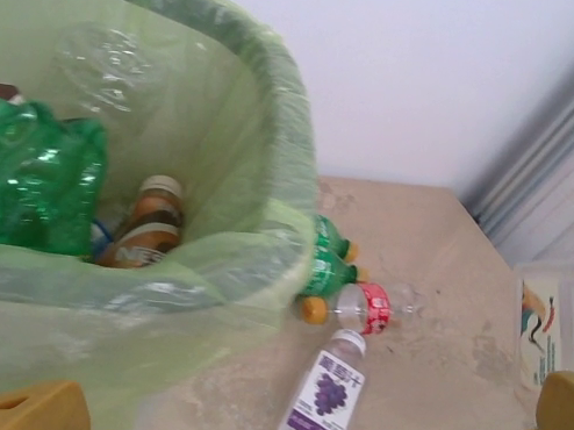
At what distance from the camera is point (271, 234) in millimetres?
156

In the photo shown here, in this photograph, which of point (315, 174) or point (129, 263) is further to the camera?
point (129, 263)

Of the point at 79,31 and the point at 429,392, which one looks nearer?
the point at 79,31

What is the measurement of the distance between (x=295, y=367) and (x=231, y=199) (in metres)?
0.32

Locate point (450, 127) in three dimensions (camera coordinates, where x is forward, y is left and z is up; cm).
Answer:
(80.3, -29.2, 15.7)

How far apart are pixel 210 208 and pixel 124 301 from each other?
0.13 m

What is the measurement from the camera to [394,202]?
0.81 m

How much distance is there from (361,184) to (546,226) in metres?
0.36

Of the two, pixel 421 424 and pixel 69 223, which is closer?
pixel 69 223

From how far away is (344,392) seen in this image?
1.427 ft

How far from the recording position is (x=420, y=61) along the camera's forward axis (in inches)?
26.72

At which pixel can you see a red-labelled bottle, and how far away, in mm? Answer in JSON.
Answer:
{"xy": [373, 307], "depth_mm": 510}

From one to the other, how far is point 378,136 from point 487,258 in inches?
11.63

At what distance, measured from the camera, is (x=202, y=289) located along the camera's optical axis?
127 millimetres

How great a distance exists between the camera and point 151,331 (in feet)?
0.39

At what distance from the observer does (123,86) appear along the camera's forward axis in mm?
314

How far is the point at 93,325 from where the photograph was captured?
114 millimetres

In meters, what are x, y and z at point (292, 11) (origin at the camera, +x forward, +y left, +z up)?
(0.566, -0.007, 0.251)
